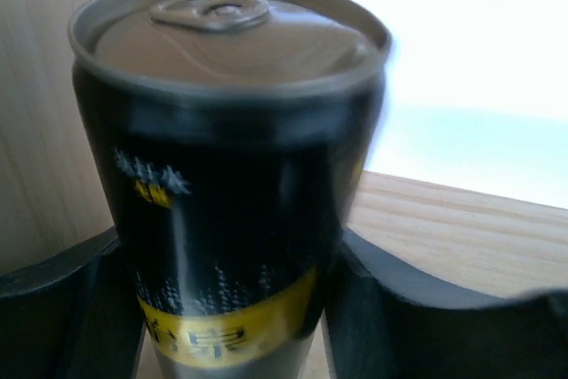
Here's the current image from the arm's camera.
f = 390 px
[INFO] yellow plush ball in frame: false
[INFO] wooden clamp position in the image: no wooden clamp visible
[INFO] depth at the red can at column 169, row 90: red can not found
